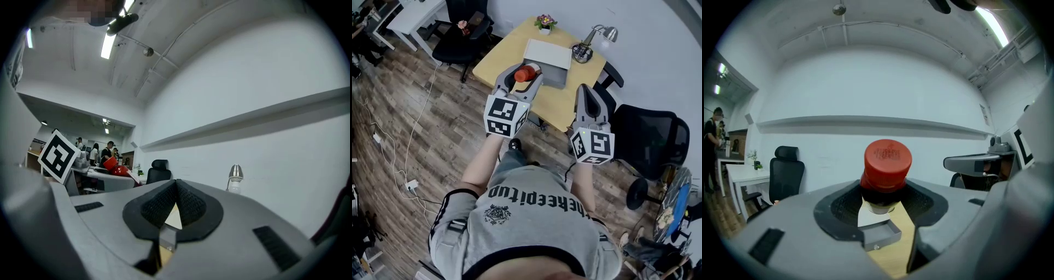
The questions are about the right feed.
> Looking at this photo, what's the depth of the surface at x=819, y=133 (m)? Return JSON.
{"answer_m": 0.837}
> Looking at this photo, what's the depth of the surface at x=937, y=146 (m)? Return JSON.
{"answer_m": 0.978}
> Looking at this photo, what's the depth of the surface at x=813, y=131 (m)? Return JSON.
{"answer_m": 0.831}
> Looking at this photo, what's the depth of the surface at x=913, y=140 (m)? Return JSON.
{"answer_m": 0.951}
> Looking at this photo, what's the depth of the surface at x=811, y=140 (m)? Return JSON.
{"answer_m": 0.812}
